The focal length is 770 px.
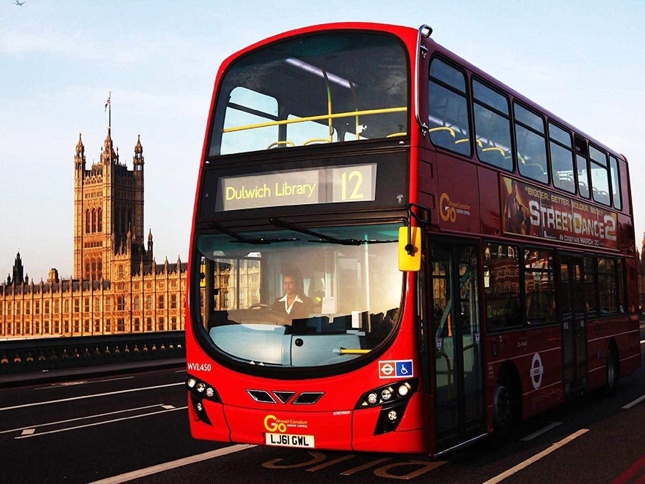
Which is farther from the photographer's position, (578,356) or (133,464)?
(578,356)

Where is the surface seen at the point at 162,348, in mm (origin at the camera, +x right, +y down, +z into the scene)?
(-5258, 3491, 25270)

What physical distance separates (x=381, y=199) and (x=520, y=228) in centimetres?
331

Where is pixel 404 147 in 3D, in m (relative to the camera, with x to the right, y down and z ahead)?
(0.78, -0.89, 7.25)

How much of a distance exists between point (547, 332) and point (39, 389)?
1142 centimetres

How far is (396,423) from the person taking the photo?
6829 millimetres

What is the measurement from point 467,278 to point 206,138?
3.15 metres

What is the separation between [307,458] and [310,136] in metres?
3.46

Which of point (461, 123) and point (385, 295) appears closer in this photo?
point (385, 295)

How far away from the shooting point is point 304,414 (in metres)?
6.97

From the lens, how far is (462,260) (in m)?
8.13

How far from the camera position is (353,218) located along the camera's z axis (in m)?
7.17

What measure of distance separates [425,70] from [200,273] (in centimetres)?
303

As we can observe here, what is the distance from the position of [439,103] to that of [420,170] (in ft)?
3.89

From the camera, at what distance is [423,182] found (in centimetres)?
730

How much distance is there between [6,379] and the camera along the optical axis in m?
18.3

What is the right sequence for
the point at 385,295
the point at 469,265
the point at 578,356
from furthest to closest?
1. the point at 578,356
2. the point at 469,265
3. the point at 385,295

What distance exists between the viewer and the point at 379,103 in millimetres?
7647

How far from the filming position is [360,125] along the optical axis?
765 centimetres

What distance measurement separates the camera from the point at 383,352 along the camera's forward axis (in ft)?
22.5

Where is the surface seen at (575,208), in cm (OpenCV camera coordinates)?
(397, -52, 1199)

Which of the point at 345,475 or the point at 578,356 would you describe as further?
the point at 578,356

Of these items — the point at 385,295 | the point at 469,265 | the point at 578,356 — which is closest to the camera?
the point at 385,295
